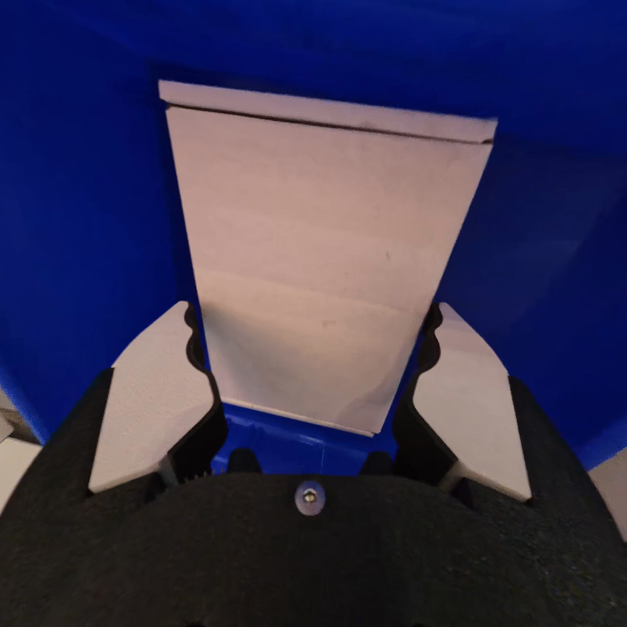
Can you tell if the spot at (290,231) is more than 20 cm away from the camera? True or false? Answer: false
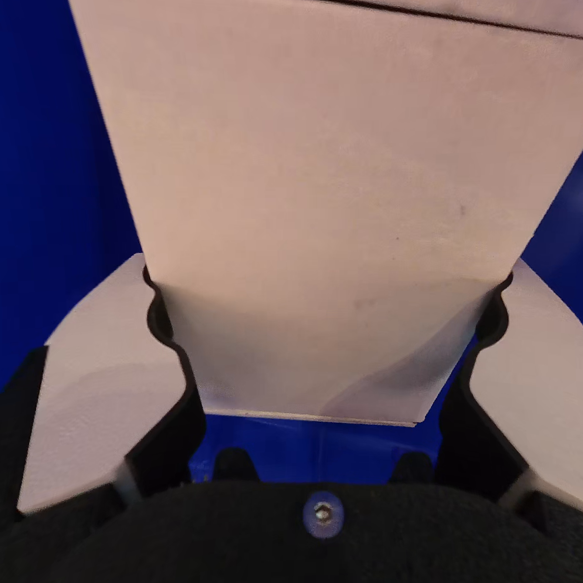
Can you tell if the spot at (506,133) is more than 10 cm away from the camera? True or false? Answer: false
